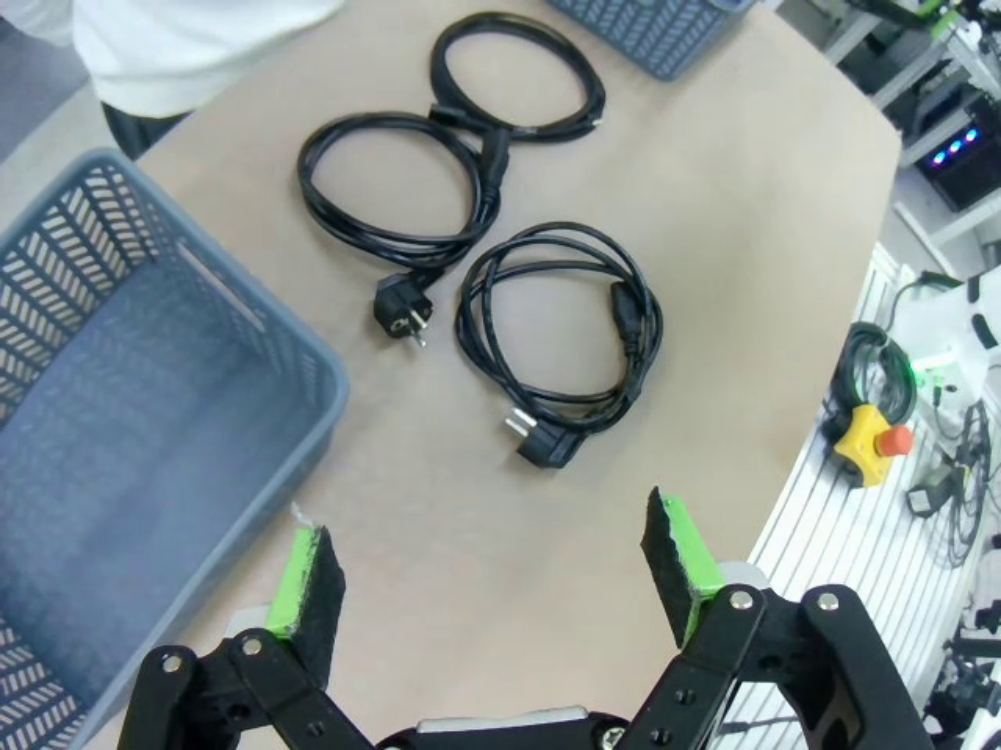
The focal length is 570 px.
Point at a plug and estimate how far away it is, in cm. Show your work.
Pixel: (548, 446)
Edge pixels: (532, 462), (548, 422)
Size in pixels = sqrt((548 - 532)^2 + (462 - 422)^2) = 43 px
Actual size: about 2.9 cm
Distance from the camera = focal length * actual size / size in pixels = 570 * 2.9 / 43 = 38.4 cm
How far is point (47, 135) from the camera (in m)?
1.053
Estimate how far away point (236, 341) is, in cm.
36.3
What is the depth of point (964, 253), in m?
1.859
